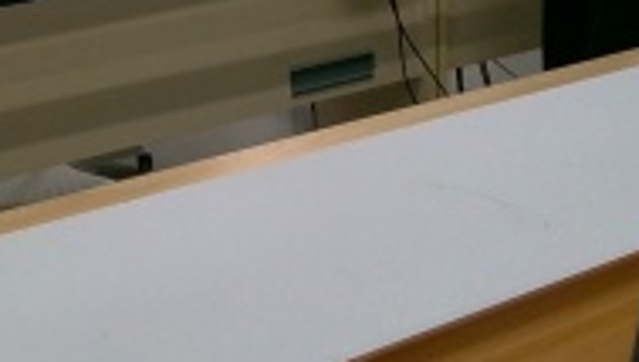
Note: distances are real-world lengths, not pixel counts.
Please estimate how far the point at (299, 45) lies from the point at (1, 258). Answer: About 125.9 centimetres.
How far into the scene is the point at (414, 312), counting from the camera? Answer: About 29.6 centimetres.
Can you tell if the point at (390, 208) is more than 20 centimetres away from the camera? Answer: Yes.
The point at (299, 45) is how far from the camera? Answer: About 157.7 centimetres.
